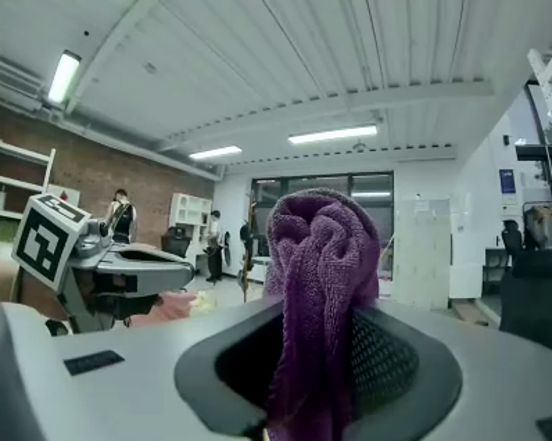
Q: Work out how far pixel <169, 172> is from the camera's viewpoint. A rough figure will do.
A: 475 centimetres
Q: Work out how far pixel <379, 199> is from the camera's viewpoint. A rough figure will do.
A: 380 centimetres
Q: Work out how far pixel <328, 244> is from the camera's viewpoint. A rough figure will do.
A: 10 centimetres
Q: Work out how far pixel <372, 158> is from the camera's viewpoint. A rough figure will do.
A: 372 centimetres
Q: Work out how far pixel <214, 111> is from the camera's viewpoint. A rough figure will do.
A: 292 centimetres
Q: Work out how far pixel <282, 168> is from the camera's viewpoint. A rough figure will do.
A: 480 centimetres
